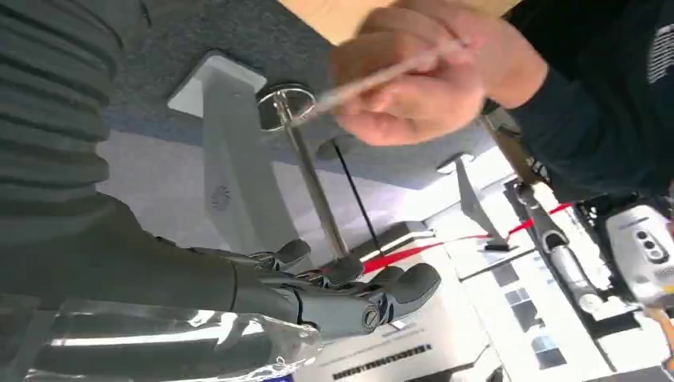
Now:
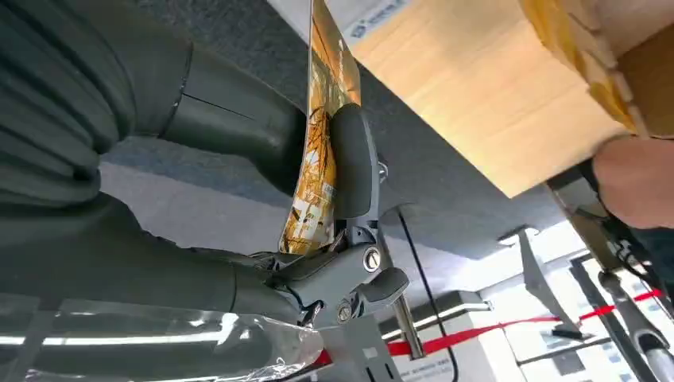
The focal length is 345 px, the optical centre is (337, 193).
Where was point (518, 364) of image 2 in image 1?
[460, 280]
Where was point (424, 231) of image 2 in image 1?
[362, 164]
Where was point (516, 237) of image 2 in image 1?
[453, 164]
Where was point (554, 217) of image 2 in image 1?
[487, 142]
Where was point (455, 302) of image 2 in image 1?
[401, 232]
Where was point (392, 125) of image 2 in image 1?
[311, 48]
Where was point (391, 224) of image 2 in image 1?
[327, 159]
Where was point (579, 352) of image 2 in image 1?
[512, 264]
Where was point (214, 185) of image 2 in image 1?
[121, 127]
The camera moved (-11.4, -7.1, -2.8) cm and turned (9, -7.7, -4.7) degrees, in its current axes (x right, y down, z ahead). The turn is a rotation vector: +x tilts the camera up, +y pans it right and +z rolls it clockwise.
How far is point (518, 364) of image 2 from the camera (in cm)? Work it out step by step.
Same point in image 1: (460, 280)
Lens distortion: small
With the camera's turn undone = (460, 280) rotated by (-9, 7.7, 4.7) degrees = (513, 361)
Parallax in x = 513 − 518 = -5 px, too small to triangulate
Depth by eye ≈ 532.6 cm
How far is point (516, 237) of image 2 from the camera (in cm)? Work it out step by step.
Same point in image 1: (453, 164)
Lens distortion: small
With the camera's turn undone = (453, 164) rotated by (-9, 7.7, 4.7) degrees = (507, 230)
Parallax in x = 507 − 516 = -9 px, too small to triangulate
Depth by eye ≈ 361.0 cm
